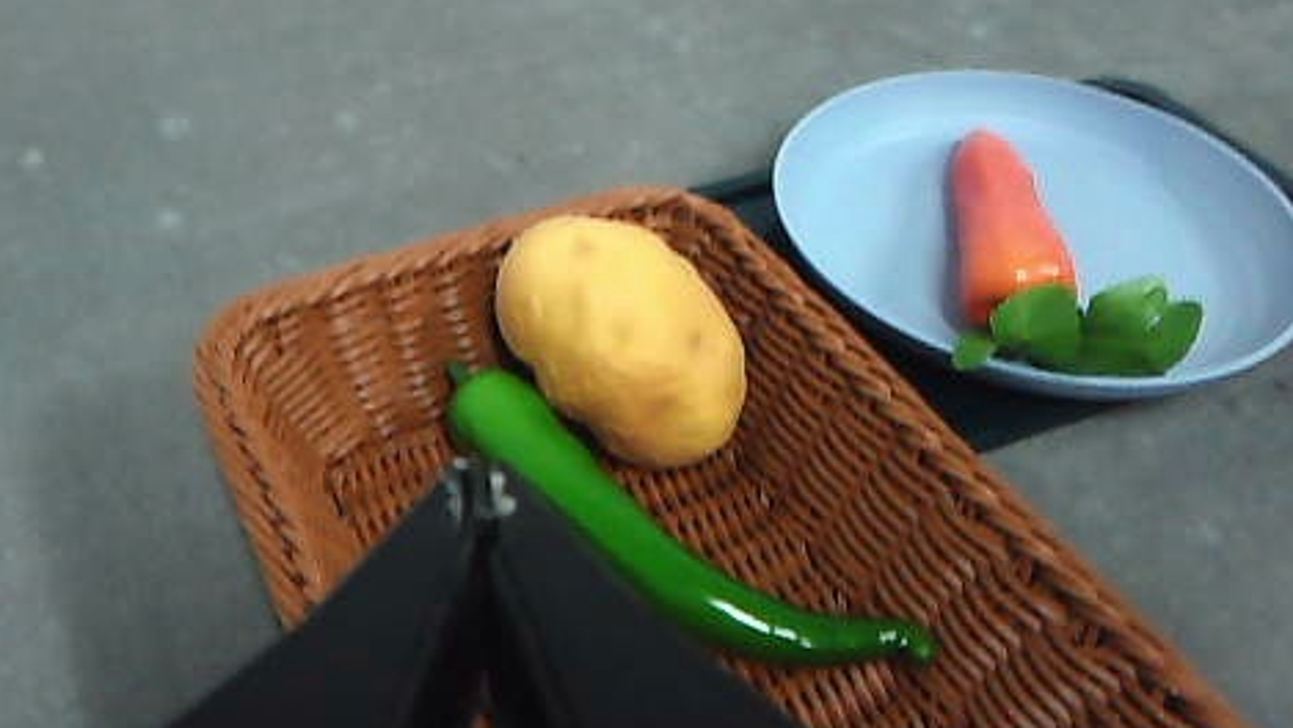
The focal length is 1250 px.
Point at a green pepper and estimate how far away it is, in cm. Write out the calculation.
Position in the image: (503, 417)
Edges: (451, 409), (854, 658)
Span in the image = √((854 − 451)² + (658 − 409)²) = 474 px
Actual span ≈ 14.0 cm
Depth = focal length × actual span ÷ span in the image = 1250 × 14.0 ÷ 474 = 36.9 cm
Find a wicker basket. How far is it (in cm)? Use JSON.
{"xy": [847, 500], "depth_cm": 38.2}
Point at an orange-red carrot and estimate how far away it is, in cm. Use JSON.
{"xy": [1013, 244], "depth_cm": 46.8}
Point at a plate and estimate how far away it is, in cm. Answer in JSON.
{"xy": [1148, 194], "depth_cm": 54.3}
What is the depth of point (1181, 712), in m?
0.299
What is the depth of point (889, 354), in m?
0.477
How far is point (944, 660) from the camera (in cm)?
35.0
